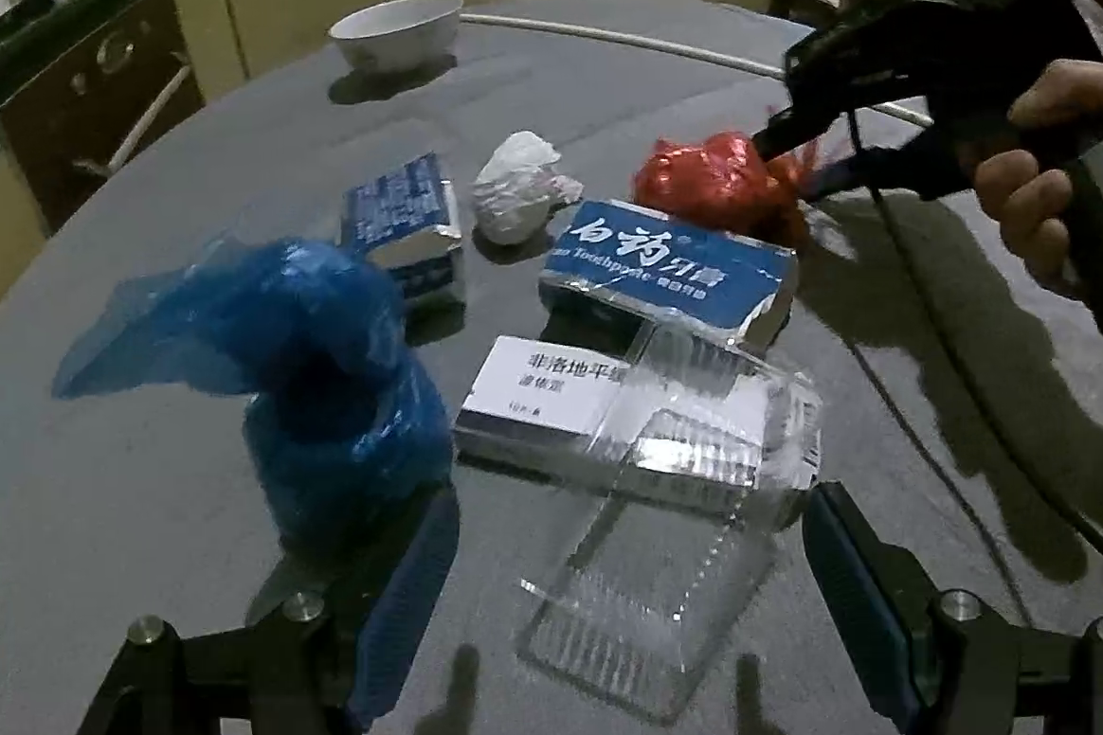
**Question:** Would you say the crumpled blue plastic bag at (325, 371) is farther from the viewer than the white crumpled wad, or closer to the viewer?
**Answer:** closer

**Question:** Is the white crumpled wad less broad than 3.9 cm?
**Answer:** no

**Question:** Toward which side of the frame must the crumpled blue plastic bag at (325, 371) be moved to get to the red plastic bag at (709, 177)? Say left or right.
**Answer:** right

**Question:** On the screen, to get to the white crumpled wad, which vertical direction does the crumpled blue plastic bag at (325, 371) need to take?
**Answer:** up

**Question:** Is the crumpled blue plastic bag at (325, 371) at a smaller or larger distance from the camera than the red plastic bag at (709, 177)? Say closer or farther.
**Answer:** closer

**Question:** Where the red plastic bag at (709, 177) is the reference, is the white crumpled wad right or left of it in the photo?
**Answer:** left

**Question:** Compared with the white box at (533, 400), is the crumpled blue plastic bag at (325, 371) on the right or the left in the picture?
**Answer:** left

